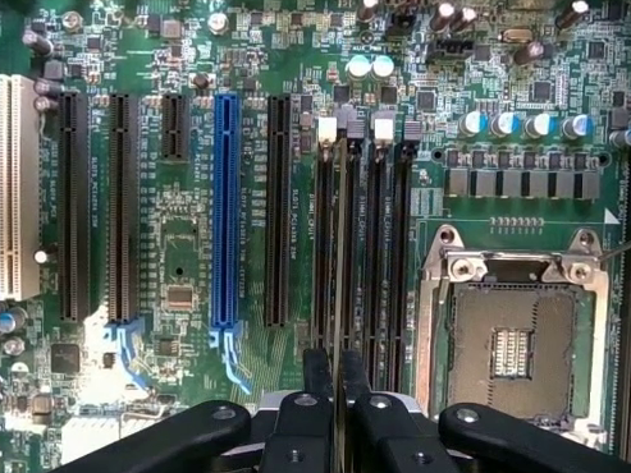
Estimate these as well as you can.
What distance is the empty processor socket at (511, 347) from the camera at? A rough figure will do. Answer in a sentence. Measured from the camera, the empty processor socket at (511, 347) is 21 cm away.
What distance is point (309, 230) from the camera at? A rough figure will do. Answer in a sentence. Measured from the camera, point (309, 230) is 20 cm away.
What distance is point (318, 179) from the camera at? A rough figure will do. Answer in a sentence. Measured from the camera, point (318, 179) is 20 cm away.
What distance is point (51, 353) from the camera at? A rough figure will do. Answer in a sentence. Measured from the camera, point (51, 353) is 20 cm away.
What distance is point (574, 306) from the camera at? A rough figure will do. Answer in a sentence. Measured from the camera, point (574, 306) is 21 cm away.
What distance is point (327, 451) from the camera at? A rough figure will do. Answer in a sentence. Measured from the camera, point (327, 451) is 9 cm away.
